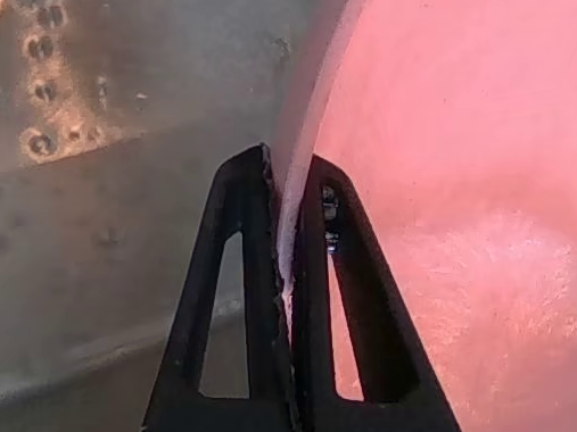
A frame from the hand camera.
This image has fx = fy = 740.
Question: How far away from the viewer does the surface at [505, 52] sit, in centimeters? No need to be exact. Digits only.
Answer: 18

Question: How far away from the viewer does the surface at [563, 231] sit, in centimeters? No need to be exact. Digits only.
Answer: 21

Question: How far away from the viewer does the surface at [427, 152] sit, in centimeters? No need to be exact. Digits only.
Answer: 17

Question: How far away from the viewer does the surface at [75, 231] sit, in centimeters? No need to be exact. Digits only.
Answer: 39

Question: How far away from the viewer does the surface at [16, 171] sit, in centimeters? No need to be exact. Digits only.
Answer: 37

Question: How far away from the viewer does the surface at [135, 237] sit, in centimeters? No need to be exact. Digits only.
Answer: 41

